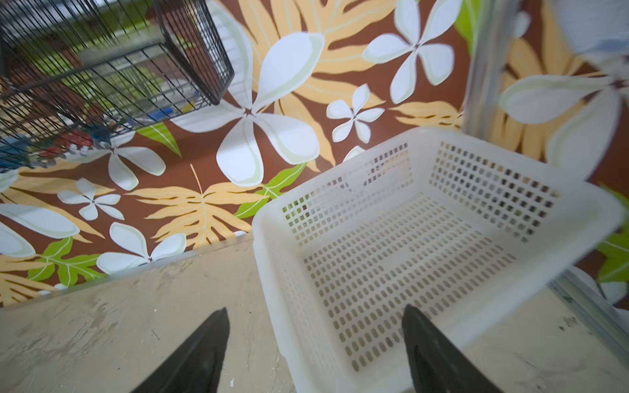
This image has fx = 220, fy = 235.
Operator: From where this photo was taken, how far away is the basket at pixel (443, 136)? Roughly is fine. Answer in a sentence.
Robot: From where the picture was taken, the basket at pixel (443, 136) is about 378 mm away.
Operator: If the end effector should aim straight at the basket at pixel (443, 136), what in-plane move is needed? Roughly is fine. Answer in a sentence.
Robot: In the plane normal to the approach direction, the tool must move to align with the basket at pixel (443, 136) by 220 mm to the right and 4 mm up.
